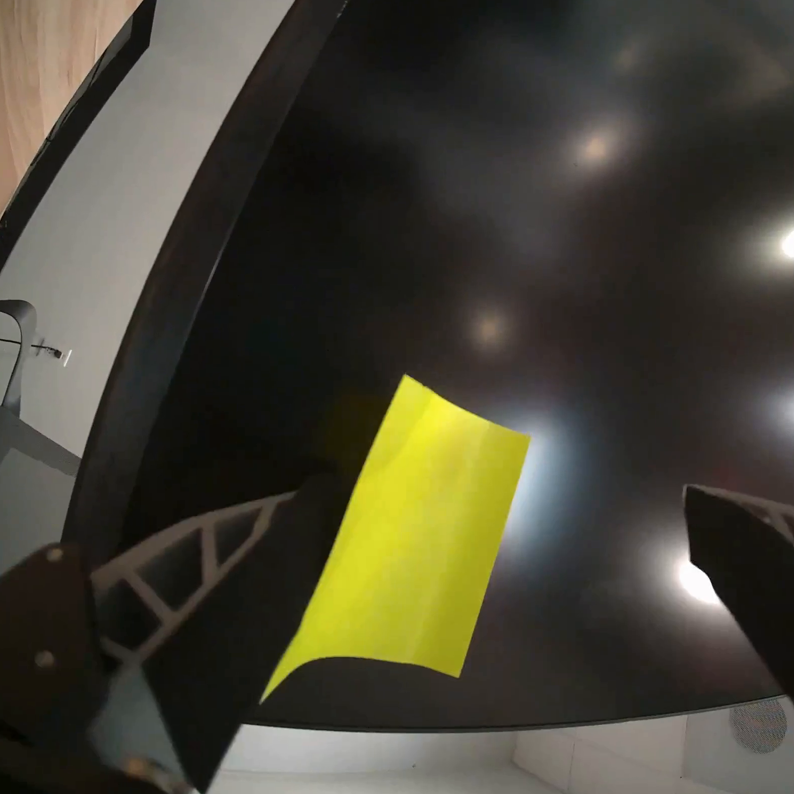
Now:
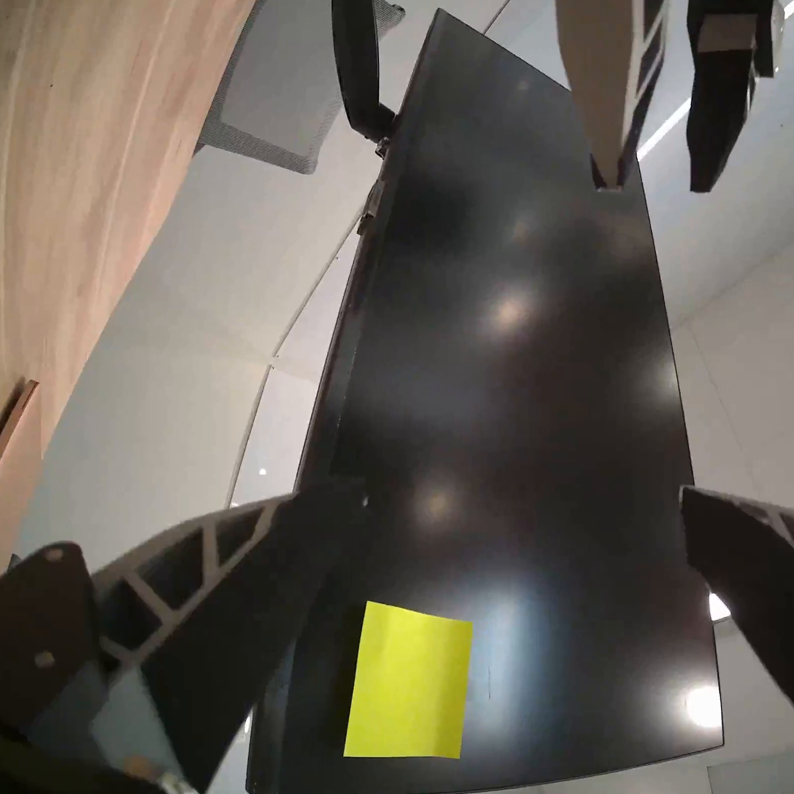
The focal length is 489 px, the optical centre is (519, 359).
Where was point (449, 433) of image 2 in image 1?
[548, 102]
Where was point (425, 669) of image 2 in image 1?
[428, 507]
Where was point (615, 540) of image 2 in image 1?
[767, 369]
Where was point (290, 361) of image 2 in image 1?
hidden
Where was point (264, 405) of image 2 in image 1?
hidden
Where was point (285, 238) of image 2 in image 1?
hidden
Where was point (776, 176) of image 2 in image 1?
out of view
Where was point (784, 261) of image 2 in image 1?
out of view
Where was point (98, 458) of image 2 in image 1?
[151, 225]
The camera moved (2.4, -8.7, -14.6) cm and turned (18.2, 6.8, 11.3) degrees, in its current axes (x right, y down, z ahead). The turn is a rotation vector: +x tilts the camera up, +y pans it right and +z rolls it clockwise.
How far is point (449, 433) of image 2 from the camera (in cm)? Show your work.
Same point in image 1: (548, 102)
Lens distortion: small
Without the rotation = (548, 102) rotated by (-18.2, -6.8, -11.3) degrees = (458, 280)
Parallax in y = 280 - 433 = -153 px
Pixels from centre = 280 - 359 = -79 px
Depth = (focal length · move down - pixels from centre · move ahead) / parallax = (489 · (-8.7) - (-79) · (-14.6)) / (-153) = (-4254.3 - 1153.4) / (-153) = -5407.7 / (-153) = 35.3 cm
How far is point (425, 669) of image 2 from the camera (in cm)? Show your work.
Same point in image 1: (428, 507)
Lens distortion: too large to triangulate
Depth by eye ≈ 25.9 cm
